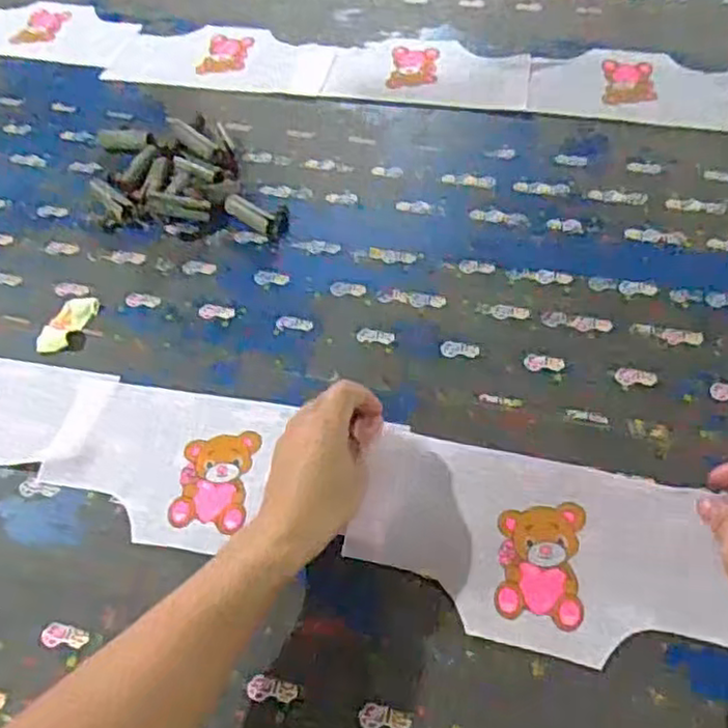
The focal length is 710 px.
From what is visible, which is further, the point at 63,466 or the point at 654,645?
the point at 63,466

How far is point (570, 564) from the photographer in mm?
510

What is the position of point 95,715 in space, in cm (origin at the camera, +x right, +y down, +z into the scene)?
(-13.5, 17.7, 35.8)

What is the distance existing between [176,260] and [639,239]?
1.504ft

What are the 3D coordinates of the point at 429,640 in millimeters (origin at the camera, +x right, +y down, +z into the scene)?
(45, 189, 485)

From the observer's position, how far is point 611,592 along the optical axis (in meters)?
0.50

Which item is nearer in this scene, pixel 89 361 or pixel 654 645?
pixel 654 645

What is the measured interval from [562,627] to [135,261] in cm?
52.1

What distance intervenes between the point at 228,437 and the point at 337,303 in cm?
16.6

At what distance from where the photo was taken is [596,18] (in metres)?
0.91

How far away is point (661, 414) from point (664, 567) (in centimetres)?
13.8

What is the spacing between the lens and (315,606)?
1.640 ft

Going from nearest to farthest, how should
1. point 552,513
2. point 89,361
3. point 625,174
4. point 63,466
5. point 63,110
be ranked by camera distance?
point 552,513 → point 63,466 → point 89,361 → point 625,174 → point 63,110

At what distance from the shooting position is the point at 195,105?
856 millimetres

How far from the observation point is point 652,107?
31.36 inches

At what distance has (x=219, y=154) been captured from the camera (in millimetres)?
791

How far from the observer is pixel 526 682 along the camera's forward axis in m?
0.47

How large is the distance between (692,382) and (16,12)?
3.341 feet

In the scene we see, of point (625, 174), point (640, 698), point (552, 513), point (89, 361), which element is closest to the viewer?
point (640, 698)

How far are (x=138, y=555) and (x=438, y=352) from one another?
11.74 inches

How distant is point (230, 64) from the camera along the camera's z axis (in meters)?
0.90

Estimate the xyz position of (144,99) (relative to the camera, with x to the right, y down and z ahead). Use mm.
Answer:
(-268, -324, 868)

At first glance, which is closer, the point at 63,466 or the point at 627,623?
the point at 627,623
